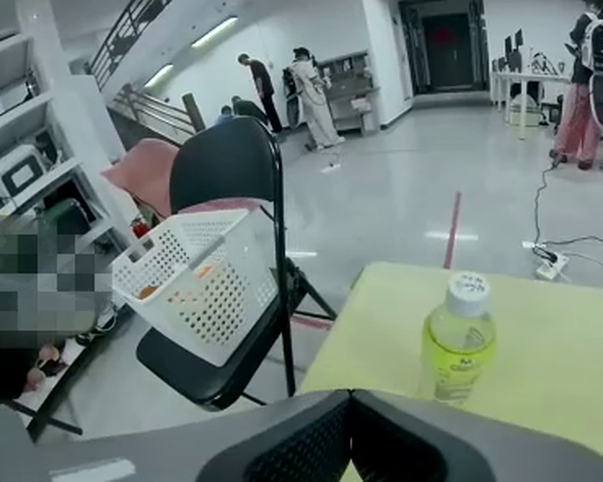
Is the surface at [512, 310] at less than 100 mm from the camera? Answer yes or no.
no
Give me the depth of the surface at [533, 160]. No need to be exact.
The depth is 156 cm.
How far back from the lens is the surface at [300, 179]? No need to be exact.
Its depth is about 267 cm.
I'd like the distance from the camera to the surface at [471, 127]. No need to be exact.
275 cm or so.
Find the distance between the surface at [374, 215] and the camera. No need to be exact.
Somewhere near 156 cm.
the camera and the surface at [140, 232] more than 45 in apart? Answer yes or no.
yes
